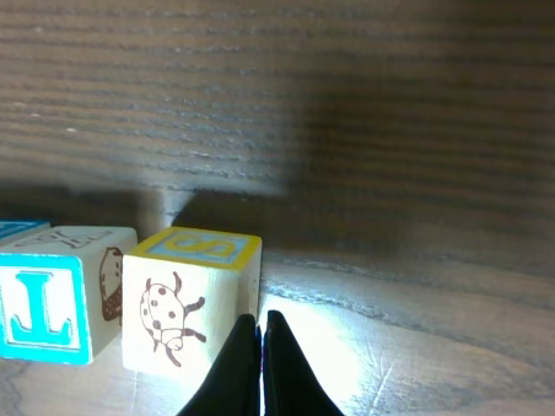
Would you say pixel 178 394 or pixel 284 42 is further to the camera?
pixel 178 394

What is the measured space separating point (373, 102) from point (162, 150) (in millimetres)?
63

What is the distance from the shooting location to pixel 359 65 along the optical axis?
10.8 centimetres

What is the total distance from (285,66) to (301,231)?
0.05 meters

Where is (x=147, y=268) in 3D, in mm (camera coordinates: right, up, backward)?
(-30, -14, -90)

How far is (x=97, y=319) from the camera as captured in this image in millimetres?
102

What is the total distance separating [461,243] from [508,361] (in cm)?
3.7

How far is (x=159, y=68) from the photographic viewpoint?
0.12 metres

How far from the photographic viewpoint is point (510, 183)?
0.356 ft

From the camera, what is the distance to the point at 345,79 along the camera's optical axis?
10.9 cm

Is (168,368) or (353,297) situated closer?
(168,368)

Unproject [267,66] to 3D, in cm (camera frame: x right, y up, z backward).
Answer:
(-0.3, 3.9, -11.0)

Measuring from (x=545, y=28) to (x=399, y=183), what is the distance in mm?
51

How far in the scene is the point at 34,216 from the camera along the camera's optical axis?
0.13 metres

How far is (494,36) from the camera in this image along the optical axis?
10.2 centimetres

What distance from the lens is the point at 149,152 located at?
0.12 meters

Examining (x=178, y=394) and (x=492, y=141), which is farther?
(x=178, y=394)

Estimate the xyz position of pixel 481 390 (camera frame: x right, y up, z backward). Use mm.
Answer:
(59, -53, -120)

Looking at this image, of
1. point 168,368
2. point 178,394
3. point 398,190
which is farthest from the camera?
point 178,394

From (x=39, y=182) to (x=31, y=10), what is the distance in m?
0.05

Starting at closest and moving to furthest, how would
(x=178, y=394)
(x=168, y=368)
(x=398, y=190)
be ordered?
(x=168, y=368)
(x=398, y=190)
(x=178, y=394)

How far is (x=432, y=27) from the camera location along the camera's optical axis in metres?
0.10
